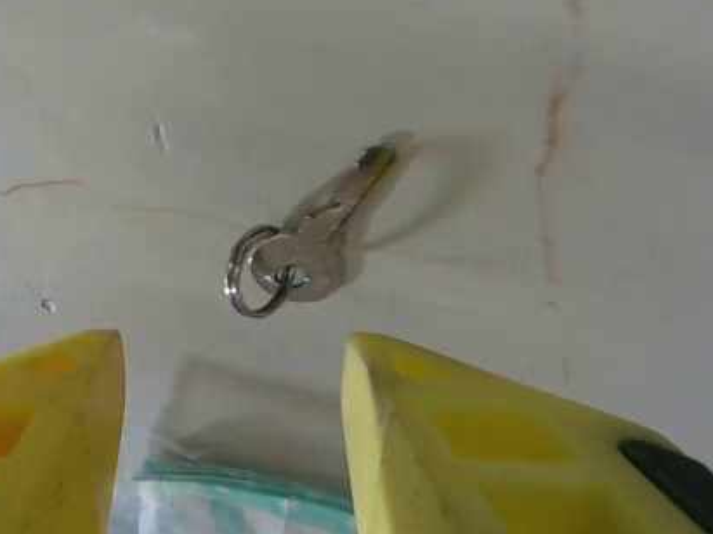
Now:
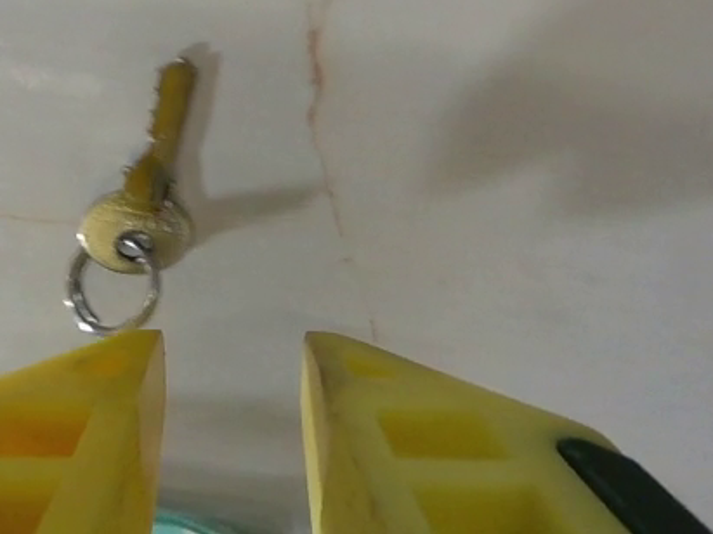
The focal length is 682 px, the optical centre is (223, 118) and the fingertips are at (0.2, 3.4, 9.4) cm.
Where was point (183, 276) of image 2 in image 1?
[351, 293]
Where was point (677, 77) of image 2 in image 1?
out of view
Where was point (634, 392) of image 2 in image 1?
out of view
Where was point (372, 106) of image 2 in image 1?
[604, 168]
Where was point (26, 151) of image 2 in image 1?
[252, 173]
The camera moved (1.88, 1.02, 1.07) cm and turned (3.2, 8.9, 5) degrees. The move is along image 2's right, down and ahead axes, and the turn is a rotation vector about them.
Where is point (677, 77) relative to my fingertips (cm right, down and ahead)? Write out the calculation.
Same point in image 1: out of view, so can't triangulate
Estimated depth: about 8.6 cm
Right of the camera = (x - centre x) * depth / focal length = (677 - 223) * 8.6 / 682 = 5.7 cm
Down from the camera = (y - centre y) * depth / focal length = (77 - 118) * 8.6 / 682 = -0.5 cm
From the fingertips = (right, down, depth) - fingertips = (5.7, -0.5, 8.6) - (0.2, 3.4, 9.4) = (5.5, -3.9, -0.8) cm
Would closing now pinch that exact spot? no
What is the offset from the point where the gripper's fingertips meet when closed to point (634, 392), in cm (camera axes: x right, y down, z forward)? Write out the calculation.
Same point in image 1: out of view, so can't triangulate
Estimated depth: about 10.6 cm
Right of the camera = (x - centre x) * depth / focal length = (634 - 223) * 10.6 / 682 = 6.4 cm
Down from the camera = (y - centre y) * depth / focal length = (392 - 118) * 10.6 / 682 = 4.3 cm
From the fingertips = (right, down, depth) - fingertips = (6.4, 4.3, 10.6) - (0.2, 3.4, 9.4) = (6.2, 0.9, 1.2) cm
Would closing now pinch that exact spot? no
